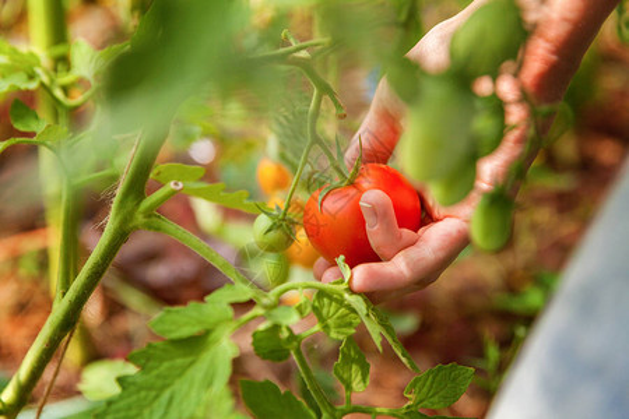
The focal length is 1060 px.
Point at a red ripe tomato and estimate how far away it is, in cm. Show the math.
Location: (350, 218)
Opposite edges: (311, 242), (410, 183)
Size in pixels = √((410 − 311)² + (242 − 183)²) = 115 px
Actual size ≈ 6.2 cm
Distance = focal length × actual size ÷ size in pixels = 1060 × 6.2 ÷ 115 = 57.1 cm
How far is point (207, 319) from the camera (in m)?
0.487
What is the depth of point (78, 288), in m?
0.515
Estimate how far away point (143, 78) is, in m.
0.297
